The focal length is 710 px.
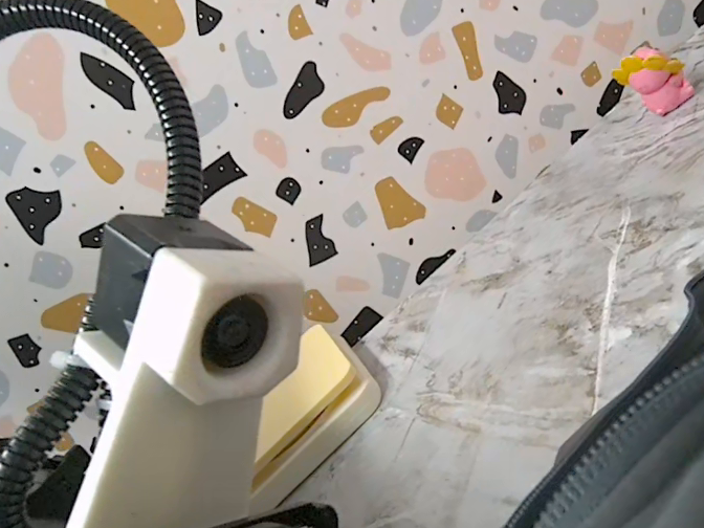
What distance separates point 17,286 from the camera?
0.669 metres

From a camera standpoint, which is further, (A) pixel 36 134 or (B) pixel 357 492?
(A) pixel 36 134

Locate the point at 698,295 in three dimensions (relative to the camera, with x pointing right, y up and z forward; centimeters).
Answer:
(17.4, -1.5, 32.7)

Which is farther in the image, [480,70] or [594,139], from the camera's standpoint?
[480,70]

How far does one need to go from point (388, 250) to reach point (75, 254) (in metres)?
0.272

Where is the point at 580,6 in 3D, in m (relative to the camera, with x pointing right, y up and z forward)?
(0.233, 0.240, 0.698)

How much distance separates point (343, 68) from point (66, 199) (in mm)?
257

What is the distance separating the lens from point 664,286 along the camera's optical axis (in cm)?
41.1

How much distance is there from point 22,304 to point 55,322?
27 millimetres

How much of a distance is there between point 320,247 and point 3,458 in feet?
1.658

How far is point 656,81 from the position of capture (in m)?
0.551

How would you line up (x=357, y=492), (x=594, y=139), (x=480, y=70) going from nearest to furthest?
(x=357, y=492)
(x=594, y=139)
(x=480, y=70)

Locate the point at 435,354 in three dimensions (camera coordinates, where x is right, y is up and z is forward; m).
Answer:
(0.067, -0.067, 0.539)

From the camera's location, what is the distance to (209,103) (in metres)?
0.664

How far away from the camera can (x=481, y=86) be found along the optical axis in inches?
27.54

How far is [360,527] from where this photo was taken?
44.9cm

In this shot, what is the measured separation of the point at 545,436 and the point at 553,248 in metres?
0.188

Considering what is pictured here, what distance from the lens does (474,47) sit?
0.692m

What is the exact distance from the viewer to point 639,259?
17.61 inches

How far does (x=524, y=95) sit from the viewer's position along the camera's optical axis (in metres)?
0.708

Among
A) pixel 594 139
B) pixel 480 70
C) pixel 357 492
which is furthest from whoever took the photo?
pixel 480 70

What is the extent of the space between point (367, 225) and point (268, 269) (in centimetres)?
52.7
